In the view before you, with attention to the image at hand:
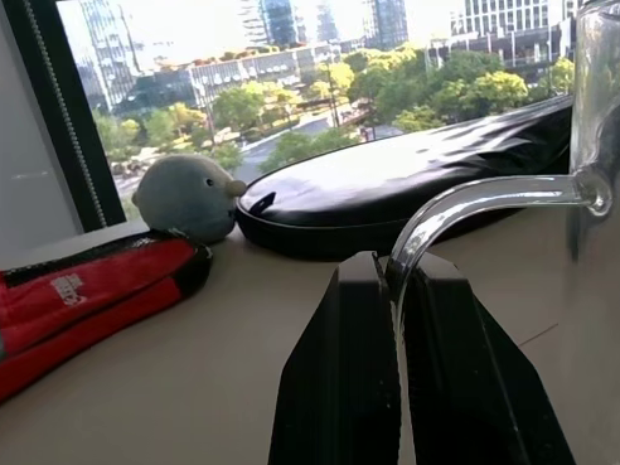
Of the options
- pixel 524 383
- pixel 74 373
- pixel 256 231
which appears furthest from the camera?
pixel 256 231

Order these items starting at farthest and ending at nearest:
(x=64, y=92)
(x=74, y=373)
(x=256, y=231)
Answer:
(x=64, y=92), (x=256, y=231), (x=74, y=373)

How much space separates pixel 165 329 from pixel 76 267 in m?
0.087

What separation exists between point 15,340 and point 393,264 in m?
0.233

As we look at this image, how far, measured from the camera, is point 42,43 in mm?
775

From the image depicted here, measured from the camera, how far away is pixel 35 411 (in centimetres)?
22.1

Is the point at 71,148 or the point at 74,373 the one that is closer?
the point at 74,373

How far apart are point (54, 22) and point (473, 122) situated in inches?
25.79

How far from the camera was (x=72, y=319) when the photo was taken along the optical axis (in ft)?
0.885

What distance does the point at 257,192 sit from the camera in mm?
392

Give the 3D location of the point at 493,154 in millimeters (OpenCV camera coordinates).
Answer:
(134, -57, 351)

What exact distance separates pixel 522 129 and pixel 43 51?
728mm

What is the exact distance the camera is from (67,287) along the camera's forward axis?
0.295 meters

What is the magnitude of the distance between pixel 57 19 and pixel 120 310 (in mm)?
661

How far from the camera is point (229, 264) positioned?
342 mm

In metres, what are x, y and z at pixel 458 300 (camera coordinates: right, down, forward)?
(0.022, 0.010, 0.073)

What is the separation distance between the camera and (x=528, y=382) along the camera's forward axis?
2.47 inches

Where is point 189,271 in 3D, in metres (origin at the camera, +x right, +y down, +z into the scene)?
(-0.072, 0.023, 0.308)

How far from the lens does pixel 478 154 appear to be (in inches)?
13.94

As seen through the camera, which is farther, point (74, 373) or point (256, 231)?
point (256, 231)

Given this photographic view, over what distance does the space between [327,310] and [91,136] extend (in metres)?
0.914

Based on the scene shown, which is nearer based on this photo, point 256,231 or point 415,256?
point 415,256

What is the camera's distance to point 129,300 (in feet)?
0.936
